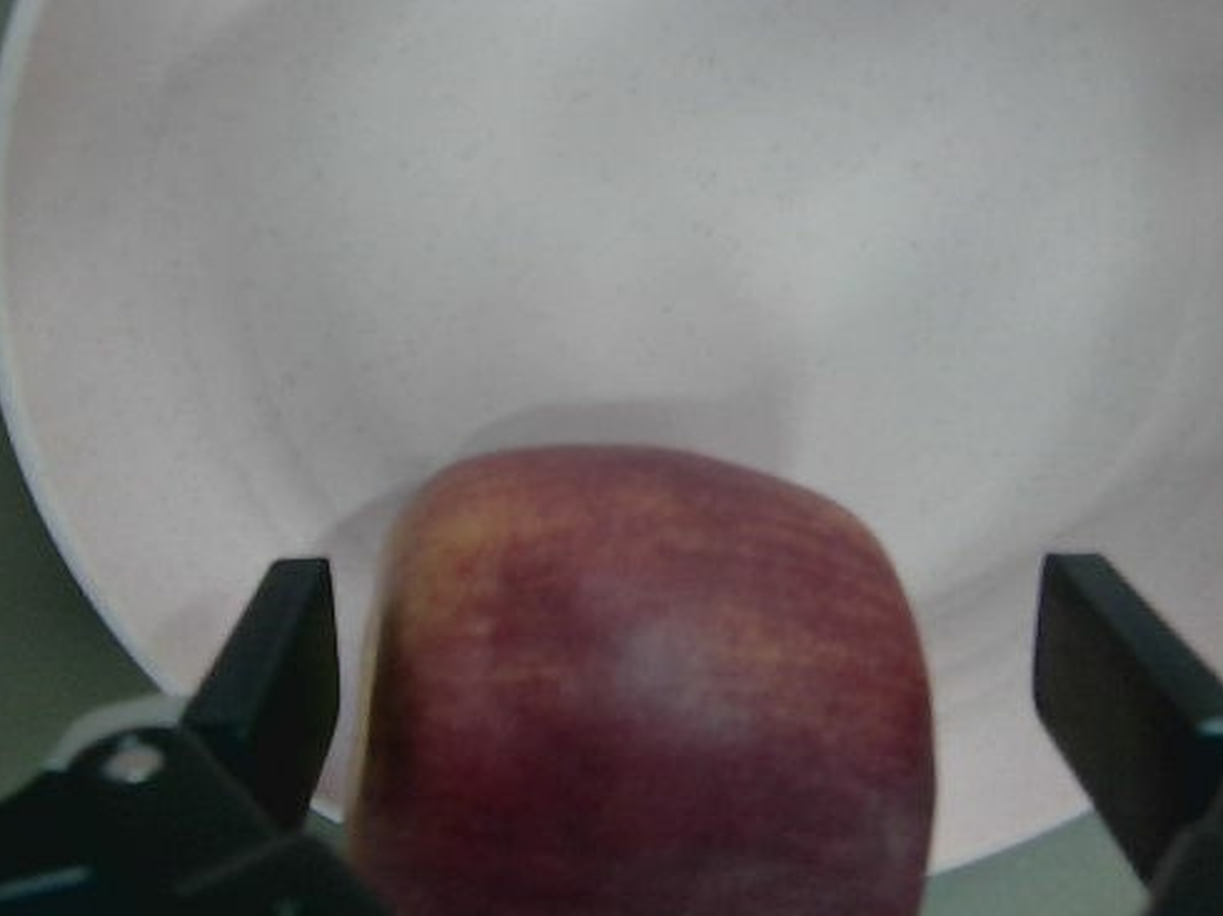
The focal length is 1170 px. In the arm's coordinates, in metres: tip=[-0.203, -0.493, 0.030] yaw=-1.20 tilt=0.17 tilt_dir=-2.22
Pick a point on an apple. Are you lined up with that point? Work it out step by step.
Apple: pixel (652, 697)
Going straight down, the gripper lands at: (680, 595)
Error right in the image ≈ -0.008 m
Error up in the image ≈ 0.016 m (as if seen from straight overhead; perspective puts the point's pixel below the landing spot)
Image right, in the arm's axes = (cos(yaw), sin(yaw)) = (cos(-1.20), sin(-1.20)) = (0.362, -0.932)
Image up, in the arm's axes = (-sin(yaw), cos(yaw)) = (0.932, 0.362)
Move = error right × image right + error up × image up = -0.008 × (0.362, -0.932) + 0.016 × (0.932, 0.362) = (0.012, 0.013) m
Target = tip + move = (-0.203, -0.493) + (0.012, 0.013) = (-0.191, -0.480) m
Distance to move = √(0.012² + 0.013²) = 0.018 m
Lined up (within 0.02 m)? 0.018 < 0.02, so yes
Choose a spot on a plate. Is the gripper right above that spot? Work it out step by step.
Plate: pixel (857, 106)
Going straight down, the gripper lands at: (680, 595)
Error right in the image ≈ 0.027 m
Error up in the image ≈ 0.061 m
Image right, in the arm's axes = (cos(yaw), sin(yaw)) = (cos(-1.20), sin(-1.20)) = (0.362, -0.932)
Image up, in the arm's axes = (-sin(yaw), cos(yaw)) = (0.932, 0.362)
Move = error right × image right + error up × image up = 0.027 × (0.362, -0.932) + 0.061 × (0.932, 0.362) = (0.067, -0.003) m
Target = tip + move = (-0.203, -0.493) + (0.067, -0.003) = (-0.136, -0.496) m
Distance to move = √(0.067² + (-0.003)²) = 0.067 m
Lined up (within 0.02 m)? 0.067 ≥ 0.02, so no
